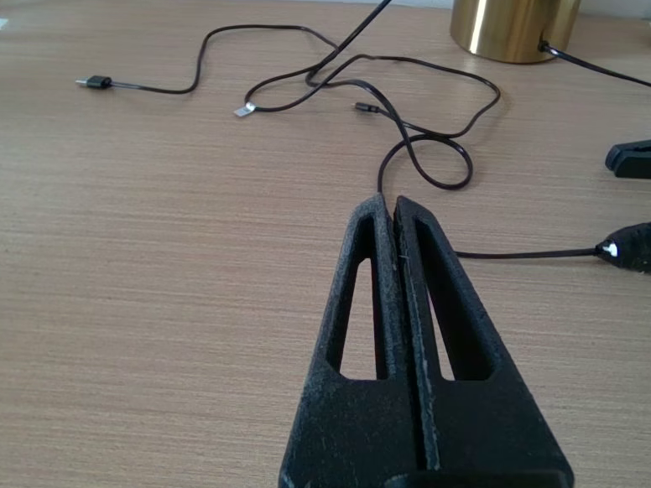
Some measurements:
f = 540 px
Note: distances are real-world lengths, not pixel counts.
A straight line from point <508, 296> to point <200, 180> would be 23.2 cm long.
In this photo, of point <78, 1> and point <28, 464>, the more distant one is point <78, 1>.
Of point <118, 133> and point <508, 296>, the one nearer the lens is point <508, 296>.
